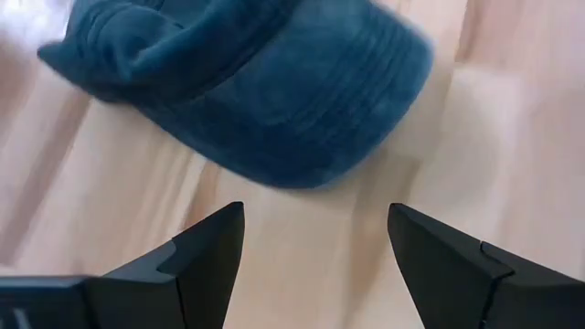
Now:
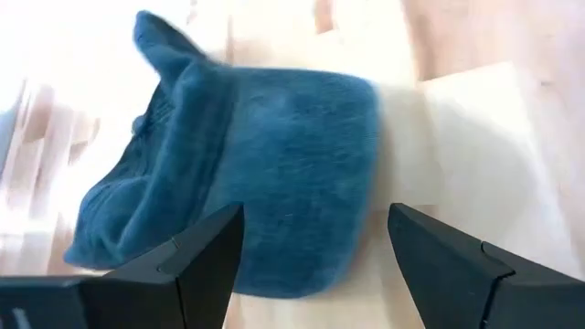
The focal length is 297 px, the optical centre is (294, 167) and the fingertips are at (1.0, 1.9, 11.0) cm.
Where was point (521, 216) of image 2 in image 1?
[478, 193]
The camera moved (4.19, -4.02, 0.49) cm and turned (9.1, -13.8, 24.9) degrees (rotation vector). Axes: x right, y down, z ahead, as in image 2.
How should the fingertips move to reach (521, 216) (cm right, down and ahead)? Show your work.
Same point in image 1: (478, 193)
Lens distortion: small
Corrected for the turn = (478, 193) rotated by (-9.1, 13.8, -24.9) degrees = (599, 134)
Shift in y = 134 − 216 = -82 px
Pixels from centre = 134 − 167 = -33 px
Depth = (focal length × move down − pixels from centre × move ahead) ÷ shift = (297 × (-4.02) − (-33) × 0.49) ÷ (-82) = (-1193.94 − (-16.17)) ÷ (-82) = -1177.77 ÷ (-82) = 14.4 cm
Right of the camera ≈ 11.2 cm
Down from the camera ≈ 2.4 cm
Offset = (right, down, depth) − fingertips = (11.2, 2.4, 14.4) − (1.0, 1.9, 11.0) = (10.2, 0.5, 3.4) cm
Would the fingertips close on that exact spot? no
